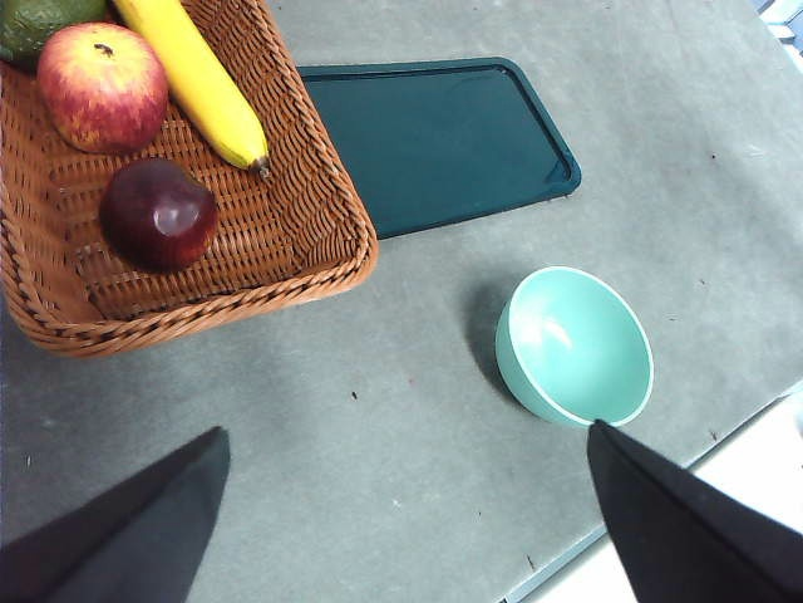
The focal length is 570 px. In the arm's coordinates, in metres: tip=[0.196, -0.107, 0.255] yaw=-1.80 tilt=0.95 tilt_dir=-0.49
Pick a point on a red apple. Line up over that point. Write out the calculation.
Red apple: pixel (101, 84)
Where the gripper would land: (267, 569)
Error right in the picture ≈ -0.133 m
Error up in the picture ≈ 0.231 m
Picture right, in the arm's axes = (cos(yaw), sin(yaw)) = (cos(-1.80), sin(-1.80)) = (-0.227, -0.974)
Picture up, in the arm's axes = (-sin(yaw), cos(yaw)) = (0.974, -0.227)
Move = error right · picture right + error up · picture up = -0.133 · (-0.227, -0.974) + 0.231 · (0.974, -0.227) = (0.255, 0.077) m
Target = tip + move = (0.196, -0.107) + (0.255, 0.077) = (0.451, -0.030) m
Length of the move = √(0.255² + 0.077²) = 0.266 m
Lined up already (within 0.02 m)? 0.266 ≥ 0.02, so no
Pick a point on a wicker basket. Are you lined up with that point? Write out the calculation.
Wicker basket: pixel (294, 240)
Where the gripper would land: (267, 569)
Error right in the picture ≈ -0.012 m (as if seen from straight overhead; perspective puts the point's pixel right of the landing spot)
Error up in the picture ≈ 0.204 m
Picture right, in the arm's axes = (cos(yaw), sin(yaw)) = (cos(-1.80), sin(-1.80)) = (-0.227, -0.974)
Picture up, in the arm's axes = (-sin(yaw), cos(yaw)) = (0.974, -0.227)
Move = error right · picture right + error up · picture up = -0.012 · (-0.227, -0.974) + 0.204 · (0.974, -0.227) = (0.201, -0.035) m
Target = tip + move = (0.196, -0.107) + (0.201, -0.035) = (0.397, -0.142) m
Length of the move = √(0.201² + (-0.035)²) = 0.204 m
Lined up (within 0.02 m)? 0.204 ≥ 0.02, so no
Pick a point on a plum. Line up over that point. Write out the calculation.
Plum: pixel (159, 215)
Where the gripper would land: (267, 569)
Error right in the picture ≈ -0.088 m
Error up in the picture ≈ 0.160 m
Picture right, in the arm's axes = (cos(yaw), sin(yaw)) = (cos(-1.80), sin(-1.80)) = (-0.227, -0.974)
Picture up, in the arm's axes = (-sin(yaw), cos(yaw)) = (0.974, -0.227)
Move = error right · picture right + error up · picture up = -0.088 · (-0.227, -0.974) + 0.160 · (0.974, -0.227) = (0.176, 0.049) m
Target = tip + move = (0.196, -0.107) + (0.176, 0.049) = (0.372, -0.058) m
Length of the move = √(0.176² + 0.049²) = 0.183 m
Lined up already (within 0.02 m)? 0.183 ≥ 0.02, so no
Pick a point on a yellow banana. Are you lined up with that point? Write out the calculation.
Yellow banana: pixel (195, 77)
Where the gripper would land: (267, 569)
Error right in the picture ≈ -0.092 m
Error up in the picture ≈ 0.283 m
Picture right, in the arm's axes = (cos(yaw), sin(yaw)) = (cos(-1.80), sin(-1.80)) = (-0.227, -0.974)
Picture up, in the arm's axes = (-sin(yaw), cos(yaw)) = (0.974, -0.227)
Move = error right · picture right + error up · picture up = -0.092 · (-0.227, -0.974) + 0.283 · (0.974, -0.227) = (0.297, 0.025) m
Target = tip + move = (0.196, -0.107) + (0.297, 0.025) = (0.493, -0.082) m
Length of the move = √(0.297² + 0.025²) = 0.298 m
Lined up (within 0.02 m)? 0.298 ≥ 0.02, so no
